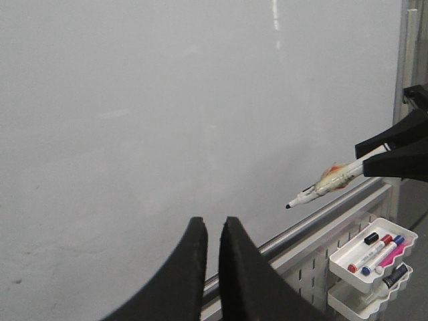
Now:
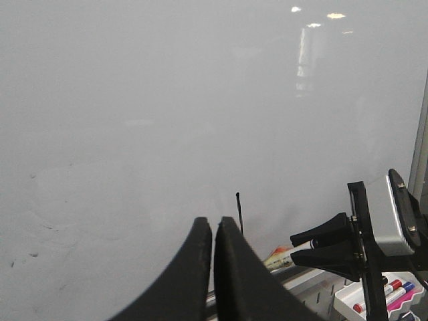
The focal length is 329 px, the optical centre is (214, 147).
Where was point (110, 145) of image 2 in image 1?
[78, 158]
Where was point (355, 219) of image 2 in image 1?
moved
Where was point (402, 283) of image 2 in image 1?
[393, 237]
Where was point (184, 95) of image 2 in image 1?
[151, 92]
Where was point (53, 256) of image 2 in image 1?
[38, 279]
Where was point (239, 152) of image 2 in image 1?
[218, 142]
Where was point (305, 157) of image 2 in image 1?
[287, 134]
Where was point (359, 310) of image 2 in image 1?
[353, 270]
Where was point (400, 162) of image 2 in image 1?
[383, 121]
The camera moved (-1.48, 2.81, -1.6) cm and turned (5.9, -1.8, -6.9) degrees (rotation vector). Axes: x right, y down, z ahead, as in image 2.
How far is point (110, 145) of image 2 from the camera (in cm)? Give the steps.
In image 1: (78, 158)
Lens distortion: small
Corrected for the turn = (78, 158) rotated by (-5.9, 1.8, 6.9) degrees = (87, 176)
Shift in y = 176 - 145 = 31 px
Pixels from centre = 176 - 147 = 29 px
Depth = (focal length × move down - pixels from centre × move ahead) / shift = (329 × 2.81 - 29 × (-1.6)) / 31 = (924.49 - (-46.4)) / 31 = 970.89 / 31 = 31.3 cm
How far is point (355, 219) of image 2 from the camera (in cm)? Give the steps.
In image 1: it moved, so can't triangulate
Depth ≈ 35.7 cm
